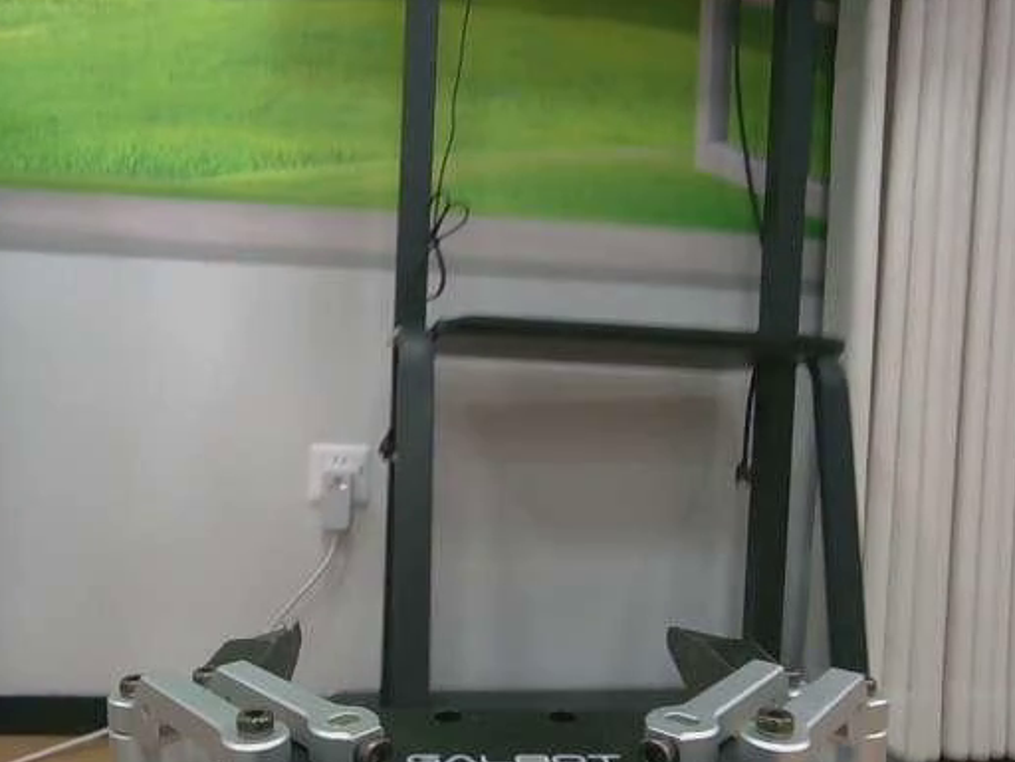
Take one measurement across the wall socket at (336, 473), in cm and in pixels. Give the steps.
True size ≈ 7.3 cm
Edges: (310, 472), (367, 475)
Size in the image = √((367 − 310)² + (475 − 472)²) = 57 px
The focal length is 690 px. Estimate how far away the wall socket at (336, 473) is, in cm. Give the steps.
Depth = focal length × true size / size in the image = 690 × 7.3 / 57 = 88.4 cm
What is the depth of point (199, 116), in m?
0.839
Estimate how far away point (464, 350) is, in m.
0.774
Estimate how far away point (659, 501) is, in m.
0.913
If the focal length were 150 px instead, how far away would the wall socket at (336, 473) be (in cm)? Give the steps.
Depth = focal length × true size / size in the image = 150 × 7.3 / 57 = 19.2 cm
